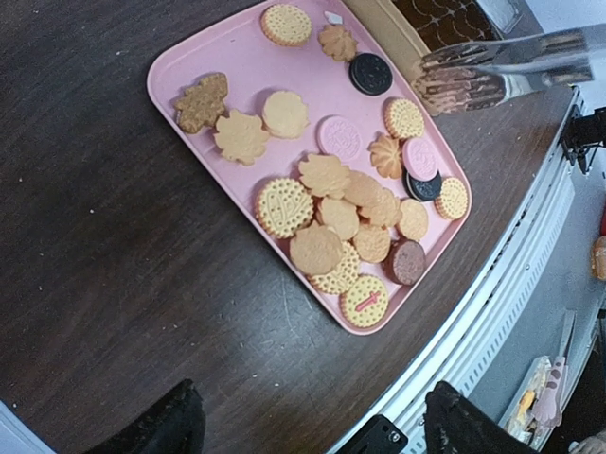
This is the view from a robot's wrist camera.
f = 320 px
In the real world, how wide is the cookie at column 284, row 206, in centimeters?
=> Close to 4 cm.
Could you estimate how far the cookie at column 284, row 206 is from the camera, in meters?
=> Depth: 0.25 m.
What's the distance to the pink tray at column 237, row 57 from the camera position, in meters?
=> 0.24 m from the camera.
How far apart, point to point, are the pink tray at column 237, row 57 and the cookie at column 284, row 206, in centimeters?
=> Roughly 14 cm in a straight line.
